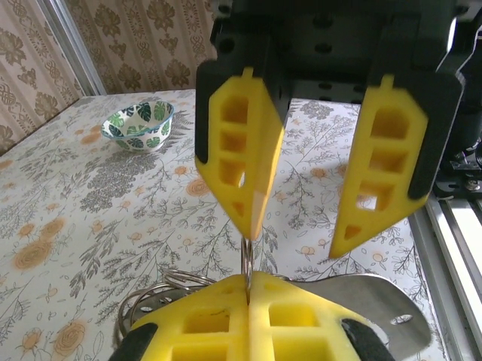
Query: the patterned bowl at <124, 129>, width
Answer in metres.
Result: 0.117 m.
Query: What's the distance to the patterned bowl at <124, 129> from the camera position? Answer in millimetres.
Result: 520 mm.
